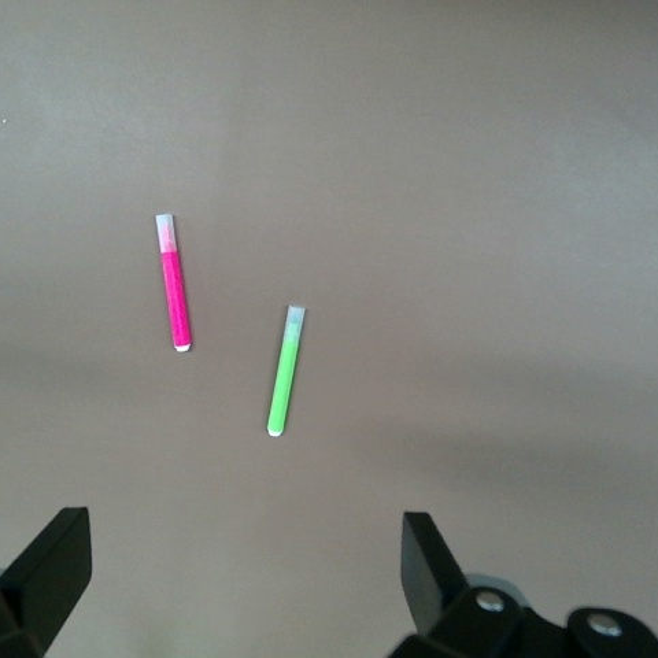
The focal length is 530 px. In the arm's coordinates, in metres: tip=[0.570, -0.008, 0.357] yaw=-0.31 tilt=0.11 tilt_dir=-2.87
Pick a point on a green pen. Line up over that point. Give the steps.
Green pen: at (294, 314)
Going straight down, the gripper lands at: (305, 328)
Offset right in the picture ≈ -0.011 m
Offset up in the picture ≈ 0.013 m
Picture right, in the arm's axes = (cos(yaw), sin(yaw)) = (cos(-0.31), sin(-0.31)) = (0.952, -0.305)
Picture up, in the arm's axes = (-sin(yaw), cos(yaw)) = (0.305, 0.952)
Move = offset right × picture right + offset up × picture up = -0.011 × (0.952, -0.305) + 0.013 × (0.305, 0.952) = (-0.007, 0.016) m
New position = tip + move = (0.570, -0.008) + (-0.007, 0.016) = (0.563, 0.008) m
Length of the move = √((-0.007)² + 0.016²) = 0.017 m
Already lined up (within 0.02 m)? 0.017 < 0.02, so yes
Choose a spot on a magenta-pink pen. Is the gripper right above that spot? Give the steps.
Magenta-pink pen: at (172, 274)
Going straight down, the gripper lands at: (305, 328)
Offset right in the picture ≈ -0.127 m
Offset up in the picture ≈ 0.053 m
Picture right, in the arm's axes = (cos(yaw), sin(yaw)) = (cos(-0.31), sin(-0.31)) = (0.952, -0.305)
Picture up, in the arm's axes = (-sin(yaw), cos(yaw)) = (0.305, 0.952)
Move = offset right × picture right + offset up × picture up = -0.127 × (0.952, -0.305) + 0.053 × (0.305, 0.952) = (-0.105, 0.089) m
New position = tip + move = (0.570, -0.008) + (-0.105, 0.089) = (0.465, 0.081) m
Length of the move = √((-0.105)² + 0.089²) = 0.138 m
Lined up (within 0.02 m)? 0.138 ≥ 0.02, so no
